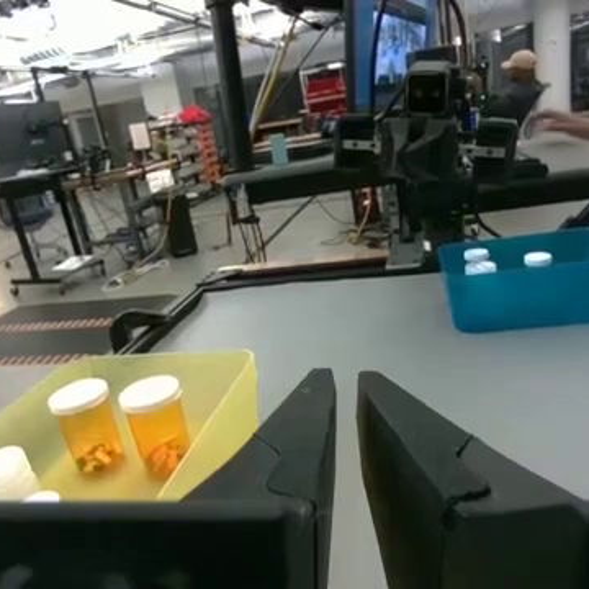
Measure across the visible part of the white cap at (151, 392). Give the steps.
Real size ≈ 5.1 cm
Edge pixels: (121, 408), (177, 380)
Size in pixels = sqrt((177 - 121)^2 + (408 - 380)^2) = 63 px
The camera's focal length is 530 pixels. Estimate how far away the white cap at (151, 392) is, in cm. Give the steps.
Depth = focal length * real size / size in pixels = 530 * 5.1 / 63 = 42.9 cm
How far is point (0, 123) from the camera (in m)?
3.688
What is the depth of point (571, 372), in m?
0.487
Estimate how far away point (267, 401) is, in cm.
51.9
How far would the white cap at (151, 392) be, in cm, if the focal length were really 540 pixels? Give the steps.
Depth = focal length * real size / size in pixels = 540 * 5.1 / 63 = 43.7 cm
